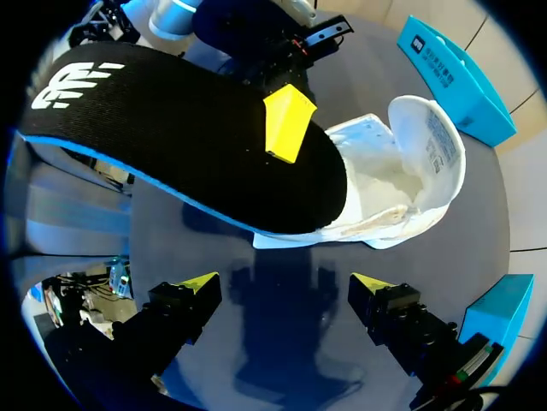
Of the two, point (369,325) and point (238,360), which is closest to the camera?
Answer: Point (369,325)
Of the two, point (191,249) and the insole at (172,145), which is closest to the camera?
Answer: The insole at (172,145)
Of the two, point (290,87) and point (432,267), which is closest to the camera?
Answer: Point (290,87)
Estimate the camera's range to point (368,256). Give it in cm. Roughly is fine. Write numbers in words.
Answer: Twenty-one centimetres
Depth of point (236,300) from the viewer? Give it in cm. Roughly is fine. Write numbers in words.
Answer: Twenty centimetres
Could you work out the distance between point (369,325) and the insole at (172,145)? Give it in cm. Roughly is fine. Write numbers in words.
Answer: Eleven centimetres
